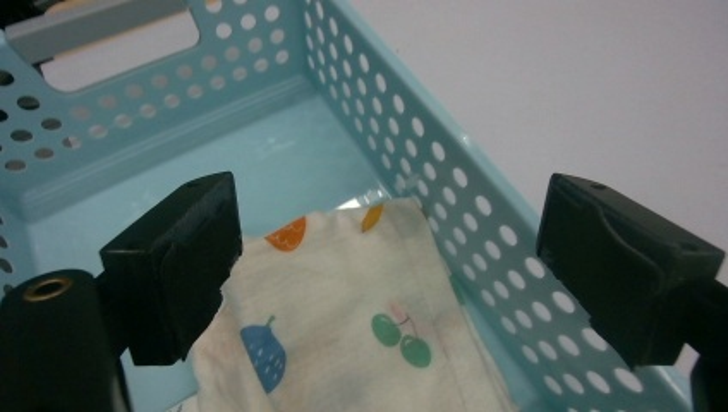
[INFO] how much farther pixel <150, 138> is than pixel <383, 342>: 5.9 cm
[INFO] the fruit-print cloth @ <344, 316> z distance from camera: 17.6 cm
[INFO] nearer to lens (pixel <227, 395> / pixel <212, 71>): Pixel <227, 395>
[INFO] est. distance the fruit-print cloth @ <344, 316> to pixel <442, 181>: 7.8 cm
